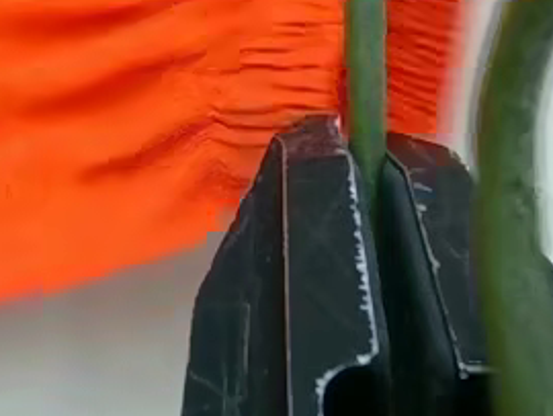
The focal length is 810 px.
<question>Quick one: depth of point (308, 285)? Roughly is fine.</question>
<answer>6 centimetres.</answer>
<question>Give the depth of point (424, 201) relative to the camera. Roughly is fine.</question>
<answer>7 centimetres.</answer>
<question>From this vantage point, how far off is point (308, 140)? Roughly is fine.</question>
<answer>8 centimetres.</answer>
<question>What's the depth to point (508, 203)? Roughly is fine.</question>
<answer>7 centimetres.</answer>
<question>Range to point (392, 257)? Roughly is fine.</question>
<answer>7 centimetres.</answer>
